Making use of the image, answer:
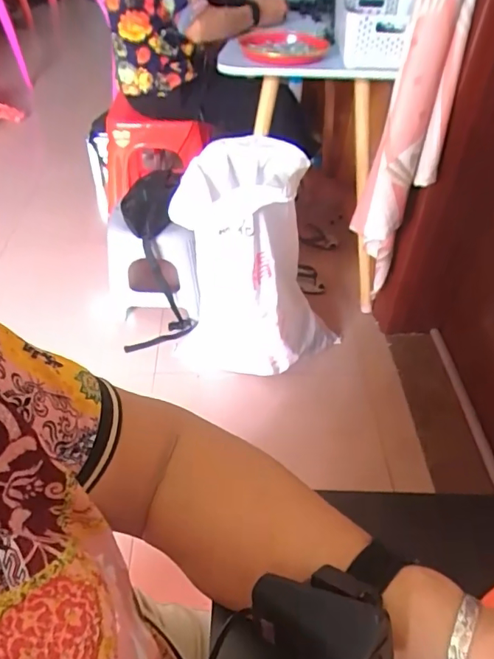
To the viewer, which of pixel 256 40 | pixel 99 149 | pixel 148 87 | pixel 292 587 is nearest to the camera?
pixel 292 587

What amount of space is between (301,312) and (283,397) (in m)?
0.308

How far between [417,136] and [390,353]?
66.9cm

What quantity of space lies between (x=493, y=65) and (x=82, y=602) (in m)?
1.103

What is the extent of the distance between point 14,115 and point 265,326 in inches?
75.76

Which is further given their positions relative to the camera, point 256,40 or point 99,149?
point 99,149

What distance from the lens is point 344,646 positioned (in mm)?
211

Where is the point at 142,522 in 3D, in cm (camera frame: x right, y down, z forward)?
(-7.1, 13.2, 33.8)

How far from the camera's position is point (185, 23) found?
1.266 metres

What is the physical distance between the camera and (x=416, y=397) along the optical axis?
1.404 m

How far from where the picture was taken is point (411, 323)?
5.285ft

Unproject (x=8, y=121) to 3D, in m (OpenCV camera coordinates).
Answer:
(-1.153, -1.003, 2.403)

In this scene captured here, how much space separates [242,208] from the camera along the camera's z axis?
3.497 ft

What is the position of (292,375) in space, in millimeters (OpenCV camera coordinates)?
(146, 149, 1604)

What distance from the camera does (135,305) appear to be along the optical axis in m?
1.619

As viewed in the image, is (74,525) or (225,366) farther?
(225,366)

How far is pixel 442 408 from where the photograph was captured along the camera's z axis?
1.344 metres

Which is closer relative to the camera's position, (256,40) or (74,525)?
(74,525)

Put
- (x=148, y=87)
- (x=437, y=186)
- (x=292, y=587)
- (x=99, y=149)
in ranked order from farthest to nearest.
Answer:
(x=99, y=149)
(x=148, y=87)
(x=437, y=186)
(x=292, y=587)

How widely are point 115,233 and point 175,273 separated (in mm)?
212

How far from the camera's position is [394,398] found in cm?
148.6

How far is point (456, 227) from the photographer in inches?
50.53

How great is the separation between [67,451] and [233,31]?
53.80 inches
